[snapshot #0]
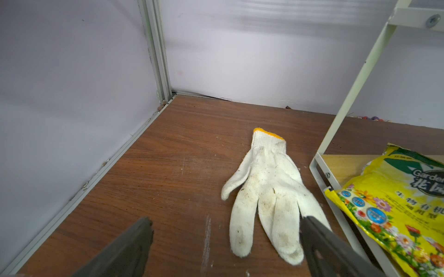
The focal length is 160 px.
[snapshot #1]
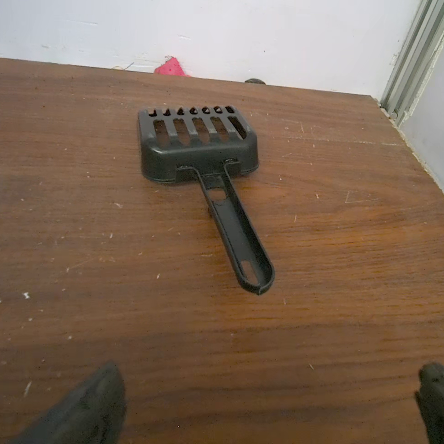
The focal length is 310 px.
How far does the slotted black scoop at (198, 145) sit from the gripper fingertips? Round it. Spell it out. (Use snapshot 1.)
Nineteen centimetres.
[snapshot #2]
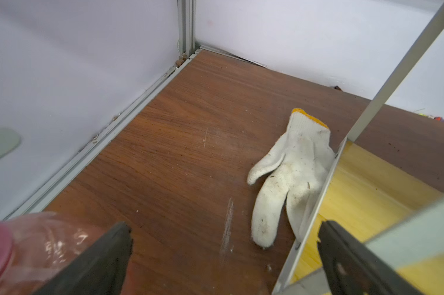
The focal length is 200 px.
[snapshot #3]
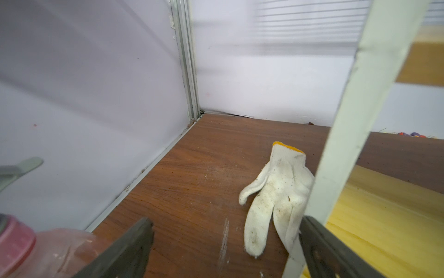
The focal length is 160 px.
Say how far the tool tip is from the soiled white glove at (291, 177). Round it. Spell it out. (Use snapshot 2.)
Seventeen centimetres.
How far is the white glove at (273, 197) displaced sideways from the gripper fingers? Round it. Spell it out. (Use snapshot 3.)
Right: seven centimetres.
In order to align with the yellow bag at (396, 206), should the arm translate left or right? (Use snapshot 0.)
Right.
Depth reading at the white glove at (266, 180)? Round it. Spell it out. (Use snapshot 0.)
Twenty-three centimetres.
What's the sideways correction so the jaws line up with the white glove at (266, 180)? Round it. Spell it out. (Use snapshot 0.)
Right: six centimetres.
